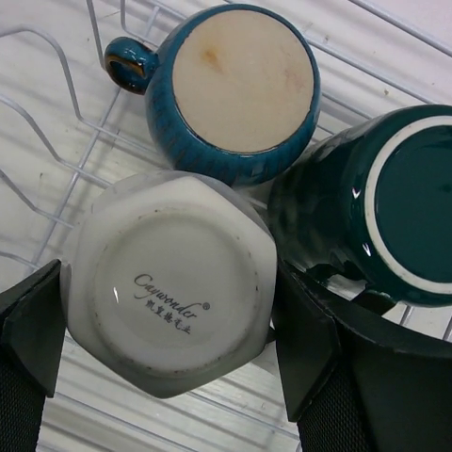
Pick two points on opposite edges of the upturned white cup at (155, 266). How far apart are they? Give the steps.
Actual size ≈ 6.9 cm
Endpoints: (86, 213), (262, 350)
Size in the image = √((262 - 86)² + (350 - 213)²) = 223 px
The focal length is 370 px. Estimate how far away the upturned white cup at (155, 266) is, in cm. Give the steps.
Depth = focal length · actual size / size in the image = 370 · 6.9 / 223 = 11.4 cm
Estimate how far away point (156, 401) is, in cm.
23.2
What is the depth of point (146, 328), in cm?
10.8
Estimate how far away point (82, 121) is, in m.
0.233
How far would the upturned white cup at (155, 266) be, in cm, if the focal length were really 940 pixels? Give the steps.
Depth = focal length · actual size / size in the image = 940 · 6.9 / 223 = 29.1 cm
